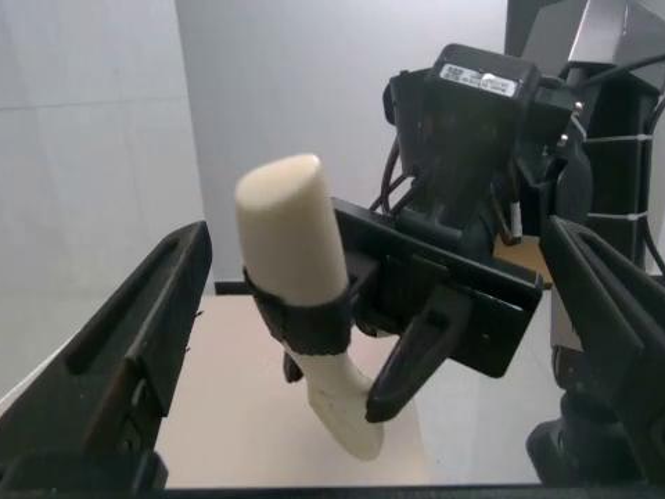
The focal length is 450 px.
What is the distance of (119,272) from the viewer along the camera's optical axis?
104.5 centimetres

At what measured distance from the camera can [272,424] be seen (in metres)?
0.631

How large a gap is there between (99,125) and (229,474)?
767mm

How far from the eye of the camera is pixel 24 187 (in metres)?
0.750

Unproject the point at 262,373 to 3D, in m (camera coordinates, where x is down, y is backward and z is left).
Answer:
(0.198, -0.728, 0.112)

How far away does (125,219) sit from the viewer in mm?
1063

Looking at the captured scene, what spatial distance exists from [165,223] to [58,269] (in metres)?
0.445

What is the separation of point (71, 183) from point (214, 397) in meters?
0.506

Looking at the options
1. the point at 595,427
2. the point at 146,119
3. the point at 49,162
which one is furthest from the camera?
the point at 146,119

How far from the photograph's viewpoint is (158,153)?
1237 millimetres

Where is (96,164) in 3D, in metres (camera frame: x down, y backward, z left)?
(-0.177, -0.950, 0.489)

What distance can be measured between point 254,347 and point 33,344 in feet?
1.227

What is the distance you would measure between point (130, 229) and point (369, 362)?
2.275 ft

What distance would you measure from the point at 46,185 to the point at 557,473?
888 mm

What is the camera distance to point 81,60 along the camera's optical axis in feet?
2.926

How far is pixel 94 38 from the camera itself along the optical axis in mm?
936

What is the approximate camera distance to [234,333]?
2.796ft

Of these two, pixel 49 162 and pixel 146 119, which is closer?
pixel 49 162

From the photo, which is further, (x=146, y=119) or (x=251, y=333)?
(x=146, y=119)

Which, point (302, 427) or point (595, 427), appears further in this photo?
point (302, 427)

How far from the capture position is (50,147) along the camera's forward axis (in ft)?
2.648

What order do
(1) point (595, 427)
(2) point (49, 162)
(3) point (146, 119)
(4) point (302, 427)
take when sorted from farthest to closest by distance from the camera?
(3) point (146, 119), (2) point (49, 162), (4) point (302, 427), (1) point (595, 427)

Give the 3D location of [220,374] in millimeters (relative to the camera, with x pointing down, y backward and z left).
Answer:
(200, -726, 178)
